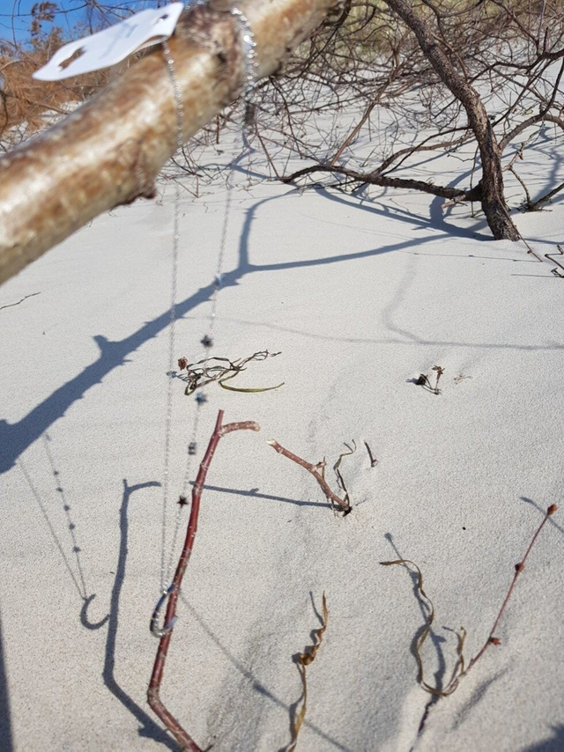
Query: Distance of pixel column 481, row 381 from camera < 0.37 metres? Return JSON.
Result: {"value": false}
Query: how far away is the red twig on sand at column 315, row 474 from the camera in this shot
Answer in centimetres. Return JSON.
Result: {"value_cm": 61.9}
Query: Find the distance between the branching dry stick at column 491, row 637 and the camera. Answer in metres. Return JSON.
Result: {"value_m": 0.529}
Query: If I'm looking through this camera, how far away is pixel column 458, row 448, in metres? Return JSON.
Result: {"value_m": 0.700}
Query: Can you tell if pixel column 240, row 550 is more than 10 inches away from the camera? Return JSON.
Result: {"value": true}
